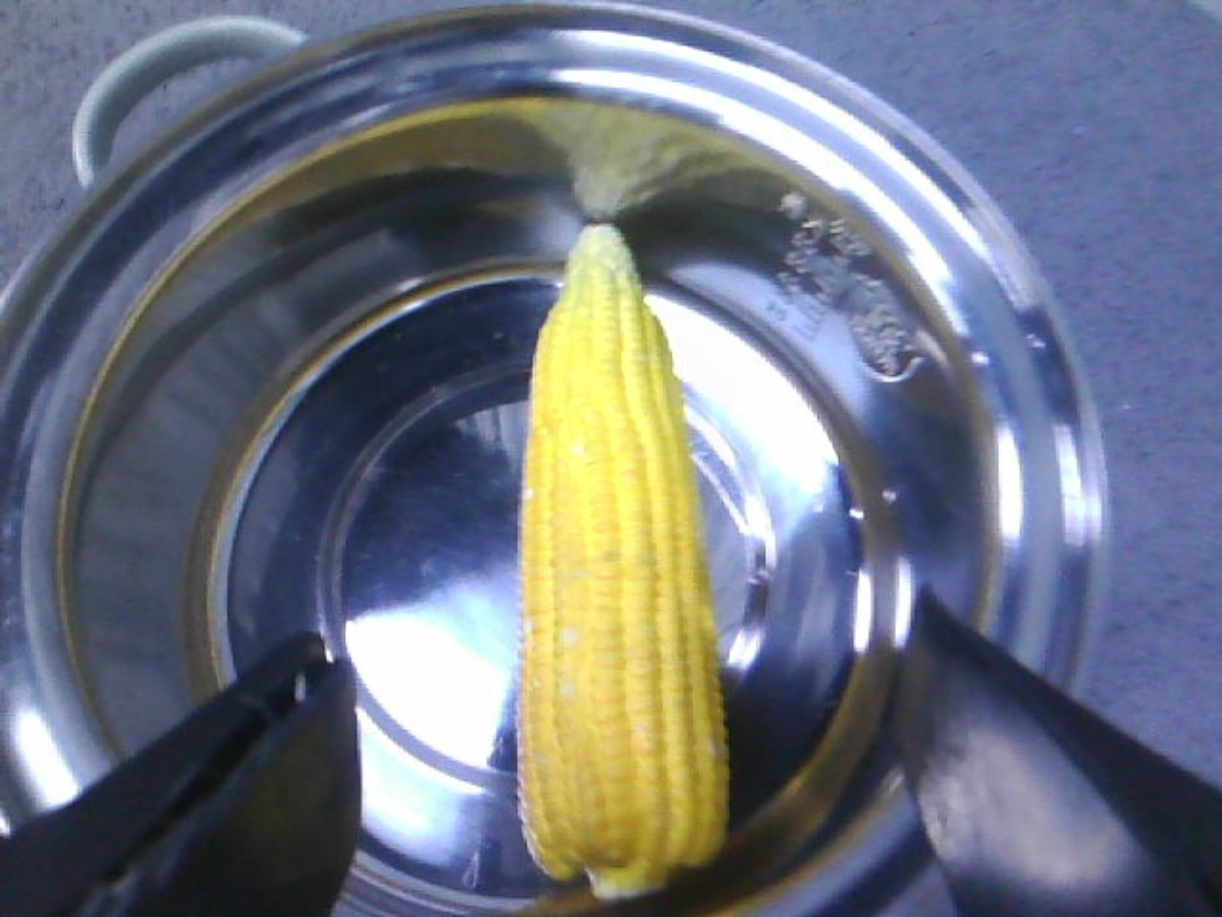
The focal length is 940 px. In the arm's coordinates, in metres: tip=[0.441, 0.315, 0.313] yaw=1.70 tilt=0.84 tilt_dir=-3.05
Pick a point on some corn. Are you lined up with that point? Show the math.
Corn: pixel (621, 717)
Spot straight below the gripper: (608, 795)
Gap right in the picture ≈ 0.003 m
Gap up in the picture ≈ 0.017 m
Picture right, in the arm's axes = (cos(yaw), sin(yaw)) = (cos(1.70), sin(1.70)) = (-0.129, 0.992)
Picture up, in the arm's axes = (-sin(yaw), cos(yaw)) = (-0.992, -0.129)
Move = gap right × picture right + gap up × picture up = 0.003 × (-0.129, 0.992) + 0.017 × (-0.992, -0.129) = (-0.017, 0.001) m
Target = tip + move = (0.441, 0.315) + (-0.017, 0.001) = (0.424, 0.316) m
Distance to move = √((-0.017)² + 0.001²) = 0.017 m
Lined up (within 0.02 m)? 0.017 < 0.02, so yes
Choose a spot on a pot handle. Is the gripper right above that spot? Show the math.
Pot handle: pixel (210, 39)
Spot straight below the gripper: (608, 795)
Gap right in the picture ≈ -0.102 m
Gap up in the picture ≈ 0.181 m
Picture right, in the arm's axes = (cos(yaw), sin(yaw)) = (cos(1.70), sin(1.70)) = (-0.129, 0.992)
Picture up, in the arm's axes = (-sin(yaw), cos(yaw)) = (-0.992, -0.129)
Move = gap right × picture right + gap up × picture up = -0.102 × (-0.129, 0.992) + 0.181 × (-0.992, -0.129) = (-0.166, -0.125) m
Target = tip + move = (0.441, 0.315) + (-0.166, -0.125) = (0.275, 0.190) m
Distance to move = √((-0.166)² + (-0.125)²) = 0.208 m
Lined up (within 0.02 m)? 0.208 ≥ 0.02, so no
